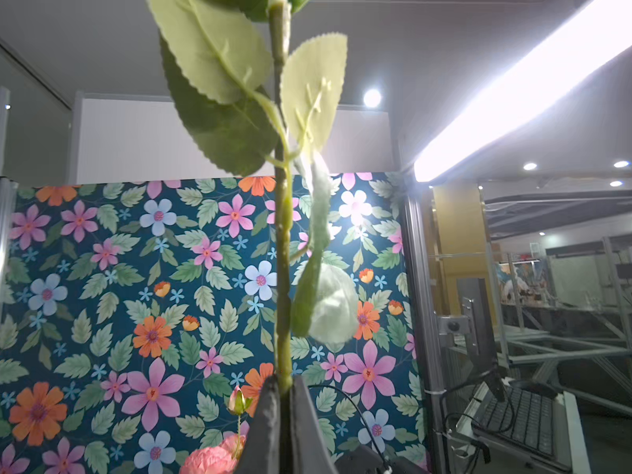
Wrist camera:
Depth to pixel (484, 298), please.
554 mm.
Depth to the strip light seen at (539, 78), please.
393 mm.
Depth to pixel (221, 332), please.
606 mm.
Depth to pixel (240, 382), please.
598 mm.
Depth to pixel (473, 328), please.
635 mm.
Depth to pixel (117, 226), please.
603 mm.
